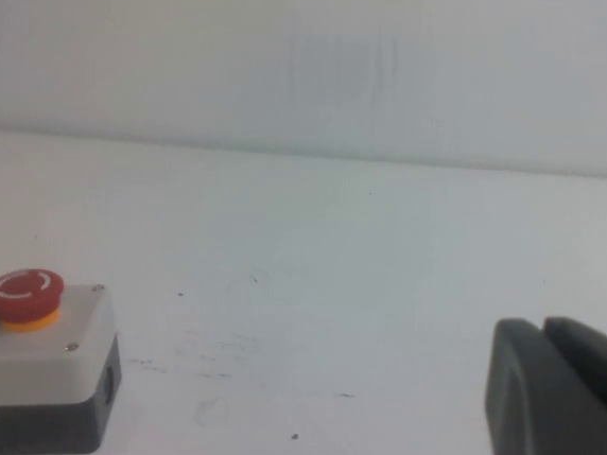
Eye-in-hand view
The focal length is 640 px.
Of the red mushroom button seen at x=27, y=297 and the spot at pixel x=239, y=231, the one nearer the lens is the red mushroom button seen at x=27, y=297.
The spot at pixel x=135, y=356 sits four hundred ten millimetres from the camera.
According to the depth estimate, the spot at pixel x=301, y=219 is five hundred ninety-seven millimetres from the camera.
